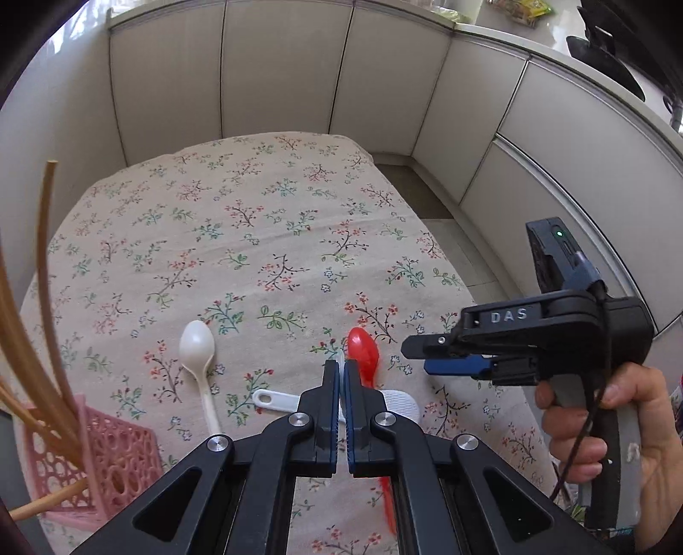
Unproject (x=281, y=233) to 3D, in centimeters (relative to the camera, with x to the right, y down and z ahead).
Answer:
(-7.3, -7.9, 30.1)

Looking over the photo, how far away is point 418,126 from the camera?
0.91 metres

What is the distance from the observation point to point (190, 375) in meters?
0.19

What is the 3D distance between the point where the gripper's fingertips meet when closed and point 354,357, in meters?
0.08

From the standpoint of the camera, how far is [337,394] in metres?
0.10

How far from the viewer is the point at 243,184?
34.1 cm

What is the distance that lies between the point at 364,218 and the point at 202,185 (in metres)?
0.25

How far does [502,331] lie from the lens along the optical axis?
118mm

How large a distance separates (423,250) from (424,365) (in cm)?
15.8

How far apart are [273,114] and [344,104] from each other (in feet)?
0.85

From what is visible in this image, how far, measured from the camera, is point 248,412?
0.19m

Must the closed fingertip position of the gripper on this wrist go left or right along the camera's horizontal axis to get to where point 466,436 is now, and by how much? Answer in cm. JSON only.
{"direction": "right", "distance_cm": 3.8}

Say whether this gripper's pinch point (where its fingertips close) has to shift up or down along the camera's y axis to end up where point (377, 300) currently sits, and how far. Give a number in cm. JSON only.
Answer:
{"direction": "up", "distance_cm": 3.4}

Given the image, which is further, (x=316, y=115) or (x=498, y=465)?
(x=316, y=115)

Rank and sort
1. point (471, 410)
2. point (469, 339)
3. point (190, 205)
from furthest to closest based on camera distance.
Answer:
point (190, 205) → point (471, 410) → point (469, 339)

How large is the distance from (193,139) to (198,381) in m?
0.91

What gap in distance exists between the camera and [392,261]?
0.976 feet

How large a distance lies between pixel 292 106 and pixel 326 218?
27.91 inches

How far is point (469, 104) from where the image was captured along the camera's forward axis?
64.1cm

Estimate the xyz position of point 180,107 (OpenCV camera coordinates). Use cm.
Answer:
(-53.9, -63.8, 56.7)

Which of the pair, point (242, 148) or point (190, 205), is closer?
point (190, 205)

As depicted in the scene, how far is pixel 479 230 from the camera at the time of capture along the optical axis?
2.641ft

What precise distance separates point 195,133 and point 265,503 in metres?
1.02

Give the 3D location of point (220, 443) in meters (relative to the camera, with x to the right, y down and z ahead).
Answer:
(-0.037, 0.043, 0.064)

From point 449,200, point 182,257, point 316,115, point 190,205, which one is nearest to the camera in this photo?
point 182,257

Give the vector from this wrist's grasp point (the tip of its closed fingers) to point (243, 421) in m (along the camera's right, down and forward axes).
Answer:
(-0.078, 0.061, 0.051)

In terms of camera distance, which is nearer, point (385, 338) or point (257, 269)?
point (385, 338)
